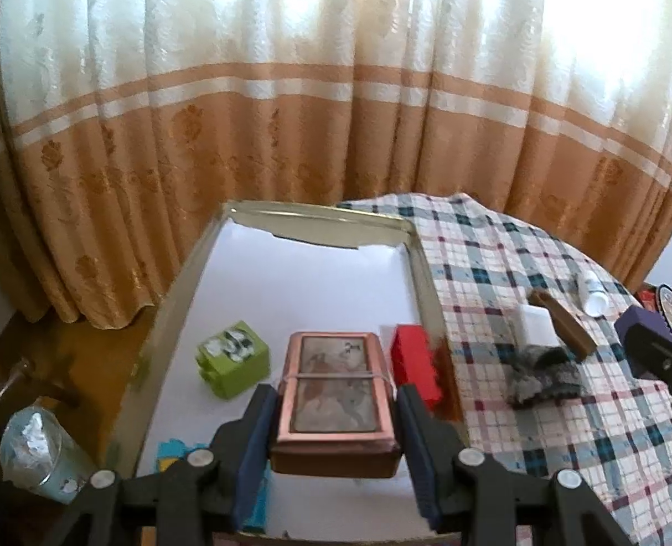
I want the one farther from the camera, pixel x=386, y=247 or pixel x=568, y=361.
Pixel x=386, y=247.
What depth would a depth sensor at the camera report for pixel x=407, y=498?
16.8 cm.
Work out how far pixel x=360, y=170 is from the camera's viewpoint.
63.0 cm.
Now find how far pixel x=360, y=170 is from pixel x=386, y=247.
32.6 cm.
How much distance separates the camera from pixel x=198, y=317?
25.7 cm.
